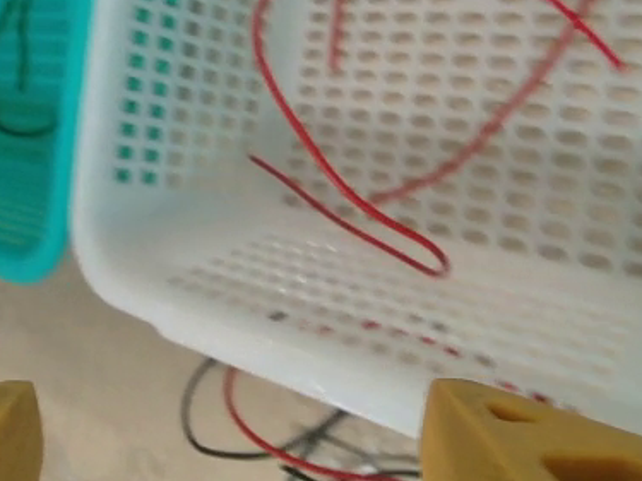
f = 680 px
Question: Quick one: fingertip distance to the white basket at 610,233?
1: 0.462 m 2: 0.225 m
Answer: 2

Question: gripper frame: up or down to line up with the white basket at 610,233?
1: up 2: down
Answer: 2

